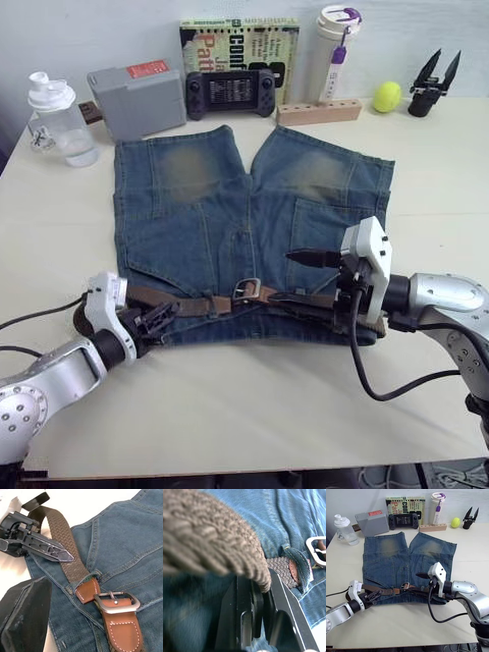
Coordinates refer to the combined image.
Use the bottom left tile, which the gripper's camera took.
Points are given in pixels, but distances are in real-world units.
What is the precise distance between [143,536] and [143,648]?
0.646 feet

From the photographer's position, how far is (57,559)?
0.808 ft

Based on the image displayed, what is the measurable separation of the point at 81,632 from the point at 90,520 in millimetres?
239

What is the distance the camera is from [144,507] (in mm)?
361

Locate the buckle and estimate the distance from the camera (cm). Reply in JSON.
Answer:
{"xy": [115, 602], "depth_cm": 17.2}

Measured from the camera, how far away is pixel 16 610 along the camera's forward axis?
0.06m

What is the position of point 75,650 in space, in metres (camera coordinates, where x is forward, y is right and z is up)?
(0.160, -0.006, -0.072)

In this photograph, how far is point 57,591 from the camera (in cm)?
21.9

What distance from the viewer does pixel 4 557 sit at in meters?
0.32

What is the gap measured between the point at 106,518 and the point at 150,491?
0.526 feet

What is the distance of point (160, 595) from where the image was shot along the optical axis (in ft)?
0.62

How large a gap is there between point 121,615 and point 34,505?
206 millimetres

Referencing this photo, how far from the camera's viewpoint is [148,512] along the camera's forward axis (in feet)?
1.12

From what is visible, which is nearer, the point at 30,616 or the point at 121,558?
the point at 30,616

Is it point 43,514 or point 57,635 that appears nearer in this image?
point 57,635

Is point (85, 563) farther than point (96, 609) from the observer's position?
Yes

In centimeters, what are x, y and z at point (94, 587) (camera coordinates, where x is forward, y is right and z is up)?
(20.6, 1.6, -2.0)

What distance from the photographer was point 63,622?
185 millimetres
